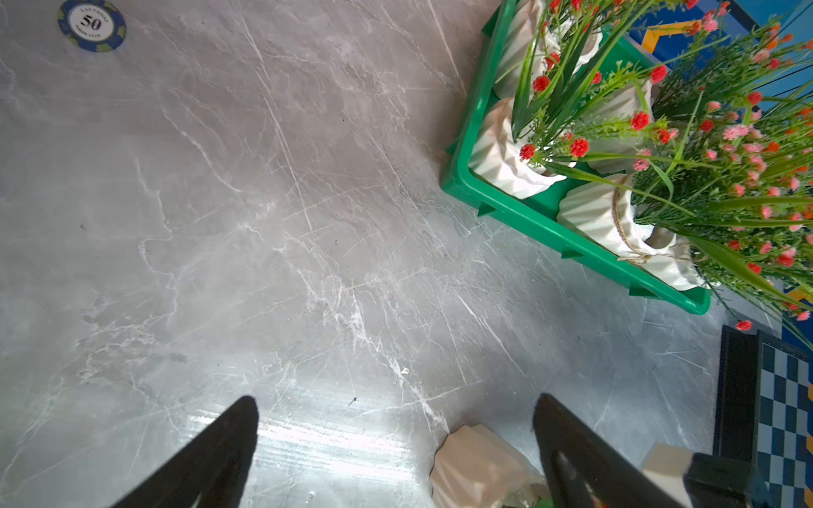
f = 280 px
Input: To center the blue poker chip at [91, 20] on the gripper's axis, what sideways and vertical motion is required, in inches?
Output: Move the gripper 9.4 inches left and 5.4 inches up.
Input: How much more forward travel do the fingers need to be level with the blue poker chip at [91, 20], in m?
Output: Around 0.210 meters forward.
